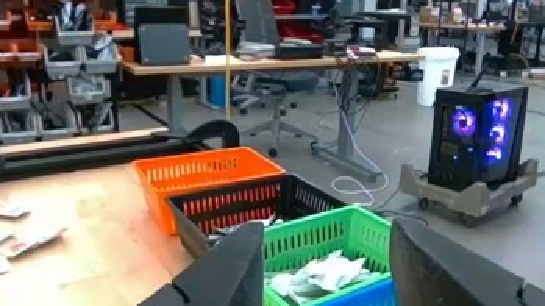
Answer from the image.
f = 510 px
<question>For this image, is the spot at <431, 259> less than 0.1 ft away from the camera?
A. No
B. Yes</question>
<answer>A</answer>
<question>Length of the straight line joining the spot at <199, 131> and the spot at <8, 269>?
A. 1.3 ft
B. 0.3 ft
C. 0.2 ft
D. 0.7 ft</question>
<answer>A</answer>
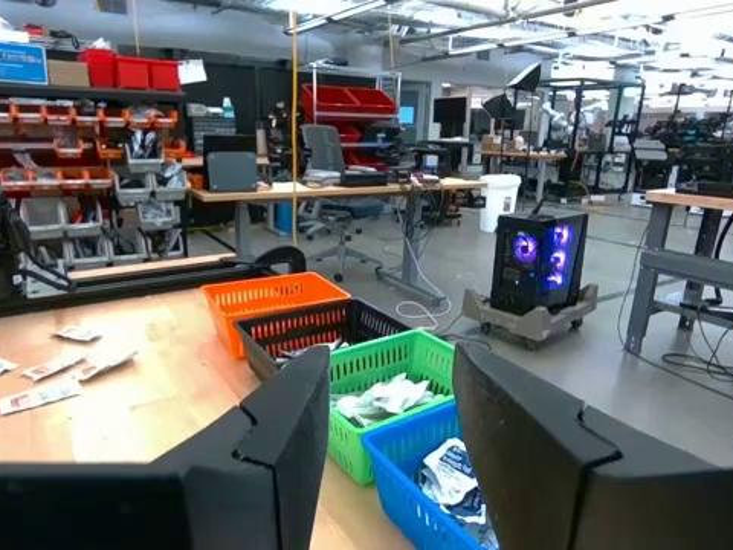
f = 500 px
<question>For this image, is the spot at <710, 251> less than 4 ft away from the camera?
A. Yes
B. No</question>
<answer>B</answer>
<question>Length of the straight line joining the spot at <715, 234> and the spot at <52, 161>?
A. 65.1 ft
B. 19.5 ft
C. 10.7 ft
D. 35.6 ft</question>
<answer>C</answer>
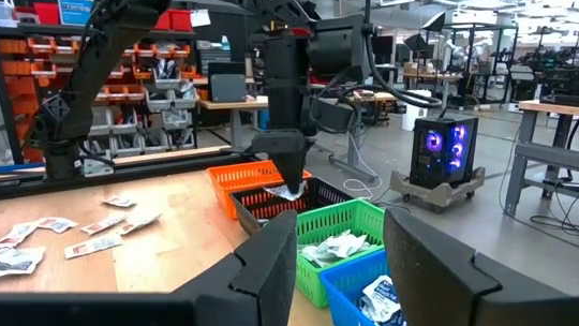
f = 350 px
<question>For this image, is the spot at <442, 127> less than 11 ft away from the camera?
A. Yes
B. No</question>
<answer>A</answer>
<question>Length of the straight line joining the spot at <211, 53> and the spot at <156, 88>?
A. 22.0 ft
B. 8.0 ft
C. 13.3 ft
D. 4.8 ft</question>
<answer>B</answer>
